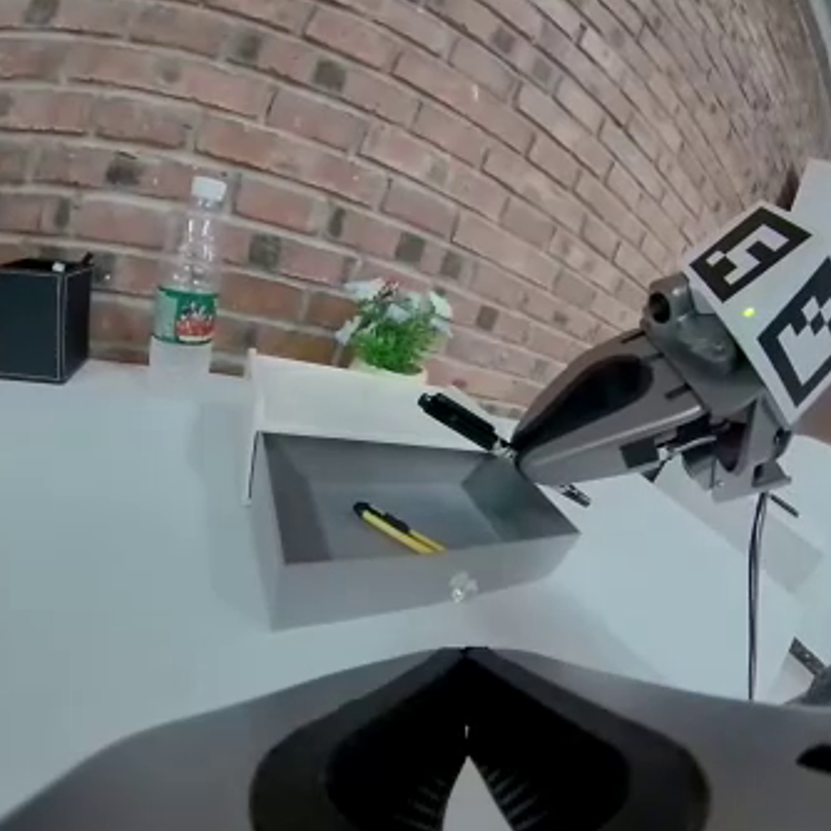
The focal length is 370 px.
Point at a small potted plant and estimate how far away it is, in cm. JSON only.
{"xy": [394, 329], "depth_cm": 44.1}
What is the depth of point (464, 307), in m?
0.604
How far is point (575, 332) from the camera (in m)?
0.767
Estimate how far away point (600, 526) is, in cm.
46.7
